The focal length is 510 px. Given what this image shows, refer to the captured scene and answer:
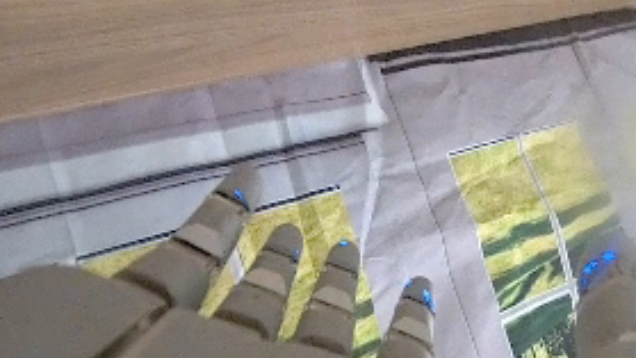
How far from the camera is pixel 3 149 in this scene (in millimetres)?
484

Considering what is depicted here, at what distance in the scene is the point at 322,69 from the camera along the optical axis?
23.49 inches

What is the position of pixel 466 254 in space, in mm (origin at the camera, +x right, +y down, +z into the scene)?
(178, 83, 581)

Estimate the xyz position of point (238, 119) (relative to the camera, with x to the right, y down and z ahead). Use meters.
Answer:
(-0.077, -0.054, 0.550)

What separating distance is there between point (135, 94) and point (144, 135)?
3.5cm

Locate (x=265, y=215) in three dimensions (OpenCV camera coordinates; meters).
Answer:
(-0.049, 0.036, 0.530)

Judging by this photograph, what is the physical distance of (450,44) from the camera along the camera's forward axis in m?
0.67

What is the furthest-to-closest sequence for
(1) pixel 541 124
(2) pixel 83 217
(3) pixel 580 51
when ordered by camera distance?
(3) pixel 580 51
(1) pixel 541 124
(2) pixel 83 217

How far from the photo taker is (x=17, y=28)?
0.36 metres

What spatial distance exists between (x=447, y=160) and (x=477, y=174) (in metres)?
0.04

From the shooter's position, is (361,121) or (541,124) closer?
(361,121)

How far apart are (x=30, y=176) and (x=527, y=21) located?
0.62 metres

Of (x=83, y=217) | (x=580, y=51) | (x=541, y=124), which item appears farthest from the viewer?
(x=580, y=51)

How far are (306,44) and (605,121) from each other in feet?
1.55

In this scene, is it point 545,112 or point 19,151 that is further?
point 545,112

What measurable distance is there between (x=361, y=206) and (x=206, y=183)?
162mm

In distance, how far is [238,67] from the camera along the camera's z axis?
52.7 centimetres

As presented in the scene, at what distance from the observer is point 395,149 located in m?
0.60

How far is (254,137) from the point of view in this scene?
0.55 meters

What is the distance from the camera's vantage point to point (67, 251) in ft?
1.56

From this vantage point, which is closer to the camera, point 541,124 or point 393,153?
point 393,153

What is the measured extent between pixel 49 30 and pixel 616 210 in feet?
2.18

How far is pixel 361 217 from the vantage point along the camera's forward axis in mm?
558
